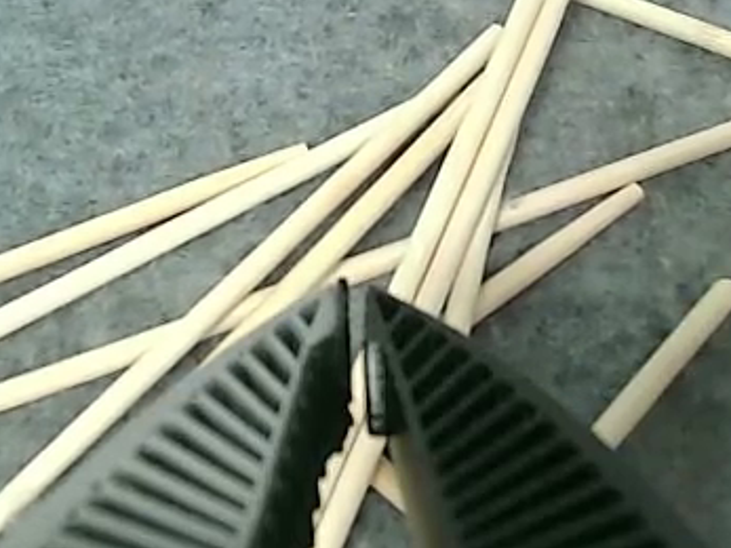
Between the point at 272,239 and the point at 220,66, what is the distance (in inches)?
1.64

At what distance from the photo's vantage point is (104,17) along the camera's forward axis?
0.197 m

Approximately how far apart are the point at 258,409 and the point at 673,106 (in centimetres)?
11.0

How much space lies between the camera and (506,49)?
18.0cm

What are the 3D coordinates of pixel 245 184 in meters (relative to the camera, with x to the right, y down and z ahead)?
(-0.022, -0.016, 0.174)

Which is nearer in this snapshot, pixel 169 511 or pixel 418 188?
pixel 169 511

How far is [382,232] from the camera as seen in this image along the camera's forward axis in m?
0.171

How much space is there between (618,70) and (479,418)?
3.92 inches

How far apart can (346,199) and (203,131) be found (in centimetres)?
3.3

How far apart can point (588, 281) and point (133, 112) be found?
93mm

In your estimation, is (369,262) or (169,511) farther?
(369,262)

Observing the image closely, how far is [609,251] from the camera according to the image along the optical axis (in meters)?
0.169

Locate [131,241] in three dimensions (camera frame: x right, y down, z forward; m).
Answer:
(-0.041, -0.006, 0.173)

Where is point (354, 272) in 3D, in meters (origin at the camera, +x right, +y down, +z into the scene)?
(-0.002, 0.000, 0.168)

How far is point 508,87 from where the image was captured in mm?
178

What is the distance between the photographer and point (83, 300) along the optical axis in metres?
0.172

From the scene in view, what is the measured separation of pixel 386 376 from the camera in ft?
0.375

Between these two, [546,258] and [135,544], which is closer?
[135,544]

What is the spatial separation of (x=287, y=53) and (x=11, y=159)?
0.057 meters

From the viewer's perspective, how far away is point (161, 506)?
93 mm

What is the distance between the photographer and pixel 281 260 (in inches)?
6.65
